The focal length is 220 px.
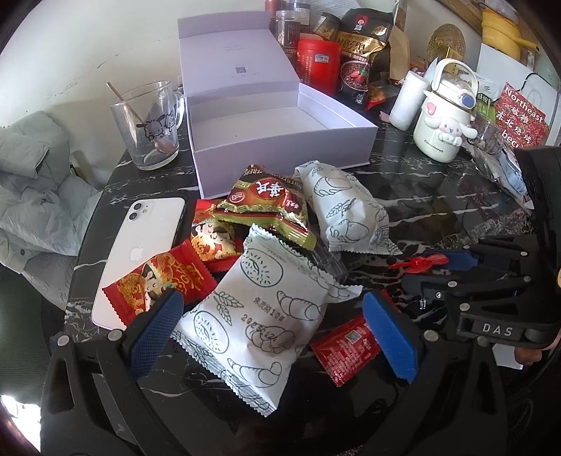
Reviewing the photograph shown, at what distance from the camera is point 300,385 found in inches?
4.45

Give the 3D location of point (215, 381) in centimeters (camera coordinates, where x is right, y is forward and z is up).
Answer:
(-4.0, 11.3, -10.5)

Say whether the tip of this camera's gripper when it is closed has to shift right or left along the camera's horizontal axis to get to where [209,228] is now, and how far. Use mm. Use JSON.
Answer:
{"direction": "left", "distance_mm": 49}

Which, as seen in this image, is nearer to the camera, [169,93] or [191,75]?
[169,93]

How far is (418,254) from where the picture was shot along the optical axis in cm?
17.9

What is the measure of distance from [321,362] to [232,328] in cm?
6.6

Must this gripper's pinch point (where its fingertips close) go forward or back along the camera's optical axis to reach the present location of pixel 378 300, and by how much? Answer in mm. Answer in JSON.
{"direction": "back", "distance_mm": 37}

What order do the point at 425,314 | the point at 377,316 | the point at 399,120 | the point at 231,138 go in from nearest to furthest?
the point at 377,316 → the point at 425,314 → the point at 231,138 → the point at 399,120

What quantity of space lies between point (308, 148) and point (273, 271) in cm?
15.1

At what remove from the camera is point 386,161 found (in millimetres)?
282

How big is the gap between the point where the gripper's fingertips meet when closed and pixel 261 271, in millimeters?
17

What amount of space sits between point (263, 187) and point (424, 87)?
15.57 inches

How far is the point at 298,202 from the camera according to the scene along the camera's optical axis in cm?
14.7

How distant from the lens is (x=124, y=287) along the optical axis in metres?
0.121

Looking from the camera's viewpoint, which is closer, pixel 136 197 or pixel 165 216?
pixel 165 216

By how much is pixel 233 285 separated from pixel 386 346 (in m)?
0.085

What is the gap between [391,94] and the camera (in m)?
0.381

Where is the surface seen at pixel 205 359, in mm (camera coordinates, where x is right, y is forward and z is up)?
(-43, 113, -86)

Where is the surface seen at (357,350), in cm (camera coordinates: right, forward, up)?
(5.7, 12.1, -8.6)

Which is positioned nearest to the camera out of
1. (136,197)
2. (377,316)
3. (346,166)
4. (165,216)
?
(377,316)

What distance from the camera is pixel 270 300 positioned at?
0.108 metres

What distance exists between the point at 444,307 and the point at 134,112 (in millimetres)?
379

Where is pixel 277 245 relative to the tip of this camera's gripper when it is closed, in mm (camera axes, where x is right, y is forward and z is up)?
(3, 11, 21)

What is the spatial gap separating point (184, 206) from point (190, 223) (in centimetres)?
2.1

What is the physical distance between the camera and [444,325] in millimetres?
130

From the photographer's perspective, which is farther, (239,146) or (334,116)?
(334,116)

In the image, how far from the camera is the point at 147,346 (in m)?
0.065
